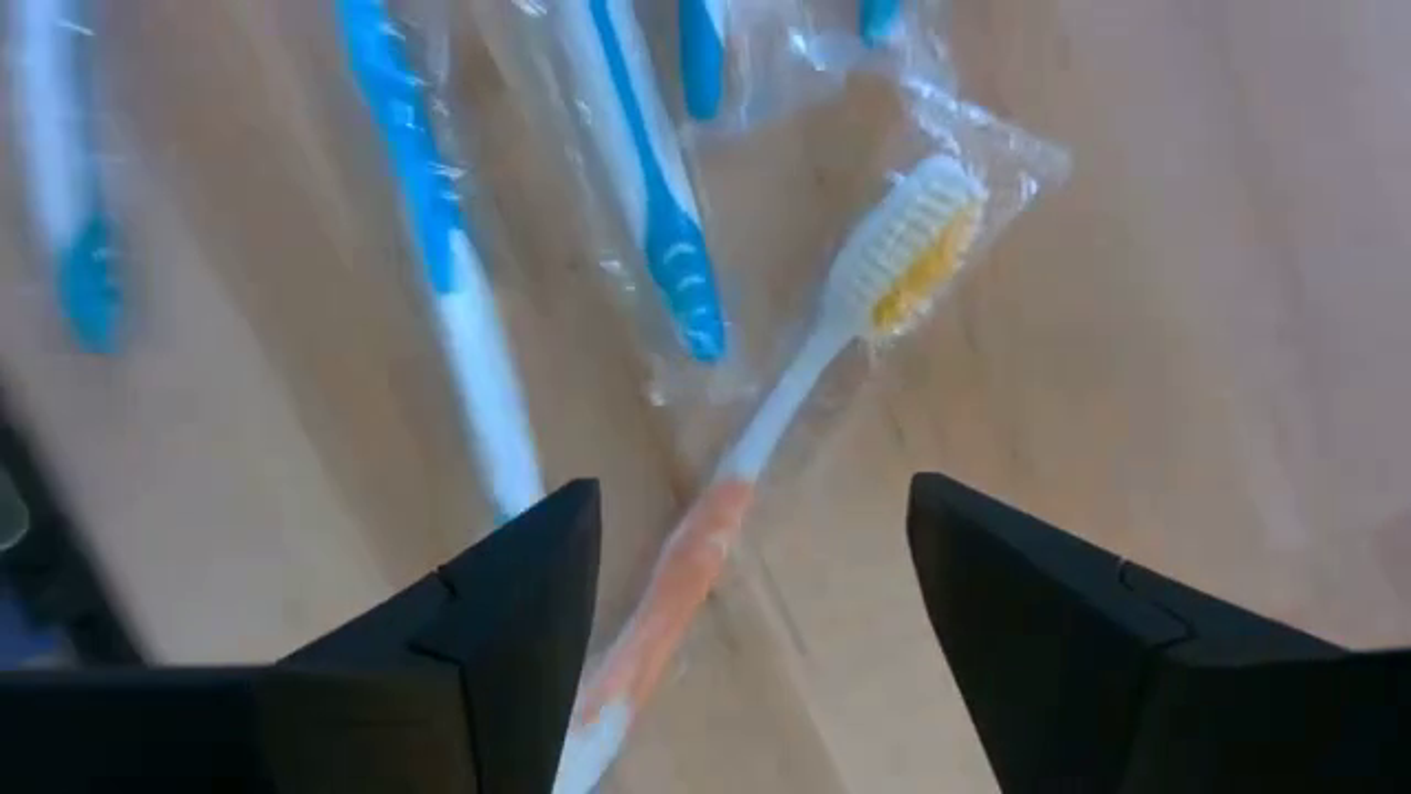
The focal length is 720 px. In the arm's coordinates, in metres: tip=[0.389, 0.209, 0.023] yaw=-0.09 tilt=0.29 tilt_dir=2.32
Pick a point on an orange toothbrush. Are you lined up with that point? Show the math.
Orange toothbrush: at (728, 477)
Going straight down, the gripper lands at: (788, 467)
Offset right in the picture ≈ -0.012 m
Offset up in the picture ≈ -0.002 m
Picture right, in the arm's axes = (cos(yaw), sin(yaw)) = (cos(-0.09), sin(-0.09)) = (0.996, -0.090)
Picture up, in the arm's axes = (-sin(yaw), cos(yaw)) = (0.090, 0.996)
Move = offset right · picture right + offset up · picture up = -0.012 · (0.996, -0.090) + (-0.002) · (0.090, 0.996) = (-0.012, -0.001) m
Goal = tip + move = (0.389, 0.209) + (-0.012, -0.001) = (0.377, 0.208) m
Length of the move = √((-0.012)² + (-0.001)²) = 0.012 m
Lined up (within 0.02 m)? 0.012 < 0.02, so yes
